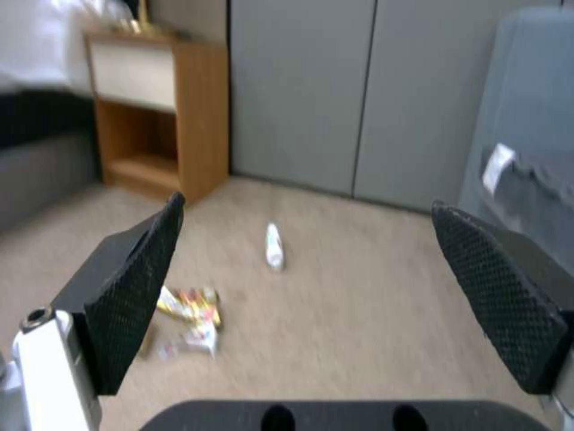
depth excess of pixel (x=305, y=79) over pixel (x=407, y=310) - 39.6 centimeters
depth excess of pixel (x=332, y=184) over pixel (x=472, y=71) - 23.2 centimeters
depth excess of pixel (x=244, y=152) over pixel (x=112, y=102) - 19.0 centimeters
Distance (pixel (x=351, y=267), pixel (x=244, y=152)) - 63.4 centimeters
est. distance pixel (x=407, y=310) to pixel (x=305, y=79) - 71.8 centimeters
